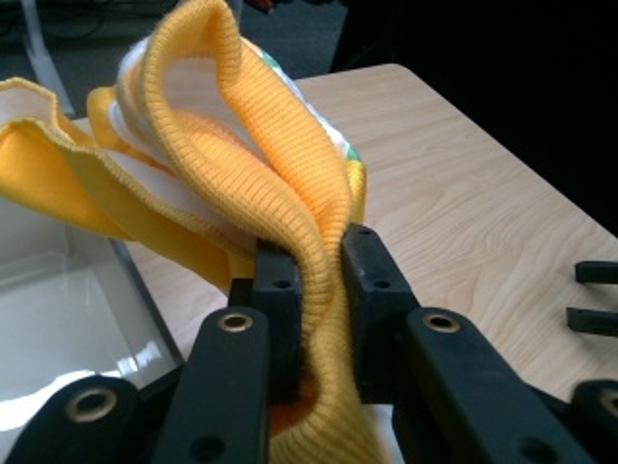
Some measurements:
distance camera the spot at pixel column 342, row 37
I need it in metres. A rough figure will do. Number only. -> 1.43
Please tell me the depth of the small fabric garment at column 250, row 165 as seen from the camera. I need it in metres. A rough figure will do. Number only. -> 0.10
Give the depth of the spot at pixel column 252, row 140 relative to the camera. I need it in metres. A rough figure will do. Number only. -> 0.11
